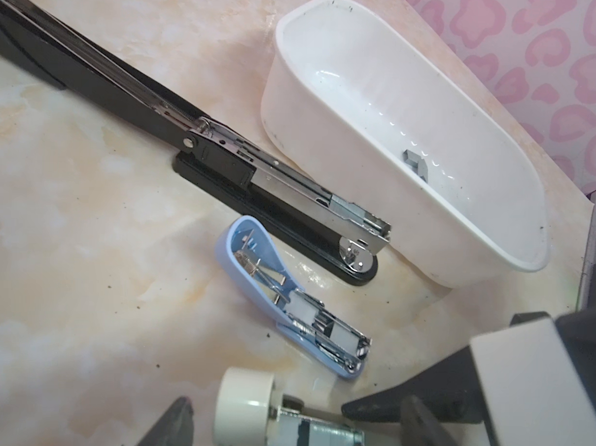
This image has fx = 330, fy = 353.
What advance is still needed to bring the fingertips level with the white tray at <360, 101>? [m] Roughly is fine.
0.30 m
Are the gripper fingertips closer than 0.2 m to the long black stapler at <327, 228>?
yes
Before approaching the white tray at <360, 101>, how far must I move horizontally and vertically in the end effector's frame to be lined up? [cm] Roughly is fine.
right: 7 cm, up: 5 cm
